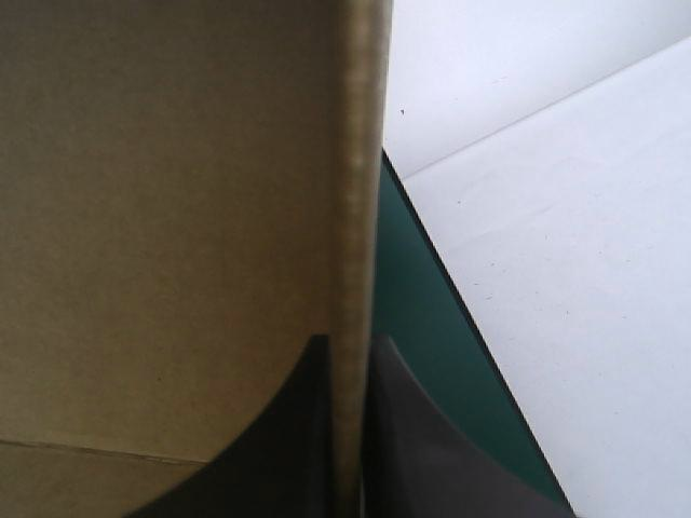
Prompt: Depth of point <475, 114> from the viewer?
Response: 26.5 centimeters.

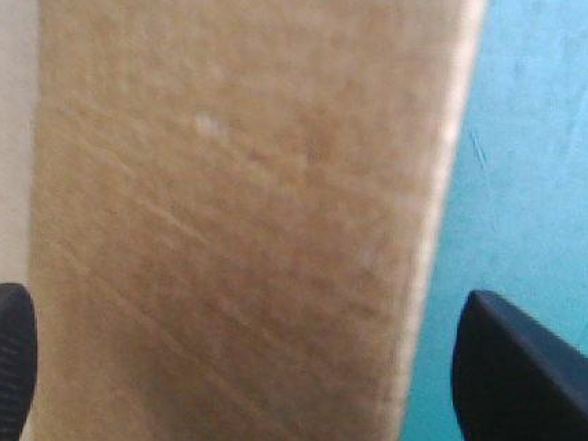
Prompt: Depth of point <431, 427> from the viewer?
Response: 21.0 centimeters.

